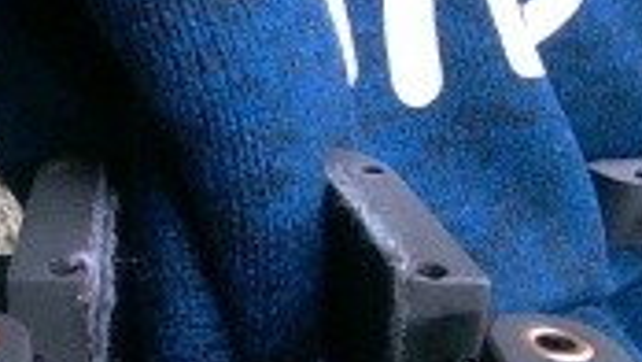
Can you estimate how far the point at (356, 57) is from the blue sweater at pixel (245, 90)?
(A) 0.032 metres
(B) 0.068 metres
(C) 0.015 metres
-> B
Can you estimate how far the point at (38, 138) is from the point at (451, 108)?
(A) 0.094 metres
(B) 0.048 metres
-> A
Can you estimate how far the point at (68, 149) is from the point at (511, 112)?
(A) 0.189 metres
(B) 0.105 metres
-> B
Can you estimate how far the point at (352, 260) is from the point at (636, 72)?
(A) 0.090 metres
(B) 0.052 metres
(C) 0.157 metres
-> C
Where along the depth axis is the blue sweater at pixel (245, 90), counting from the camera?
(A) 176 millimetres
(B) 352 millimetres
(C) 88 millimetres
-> C
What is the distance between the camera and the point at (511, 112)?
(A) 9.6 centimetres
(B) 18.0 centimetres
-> B
